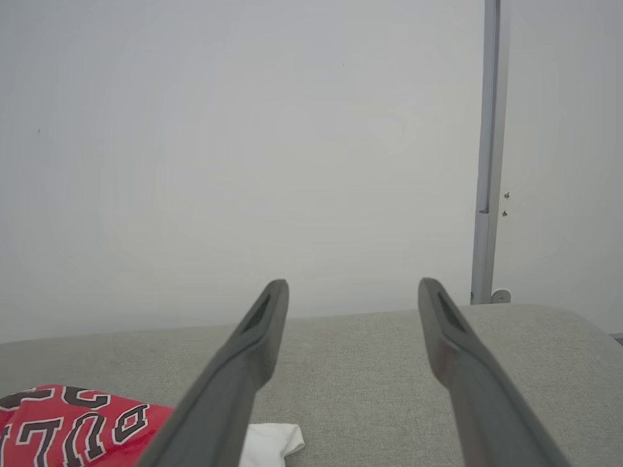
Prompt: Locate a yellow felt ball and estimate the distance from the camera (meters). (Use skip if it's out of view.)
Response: skip

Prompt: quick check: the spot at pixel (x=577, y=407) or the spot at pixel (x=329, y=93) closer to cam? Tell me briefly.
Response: The spot at pixel (x=577, y=407), I think.

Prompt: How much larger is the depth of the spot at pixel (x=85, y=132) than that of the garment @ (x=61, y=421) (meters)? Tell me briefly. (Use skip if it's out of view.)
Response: Close to 0.294 metres.

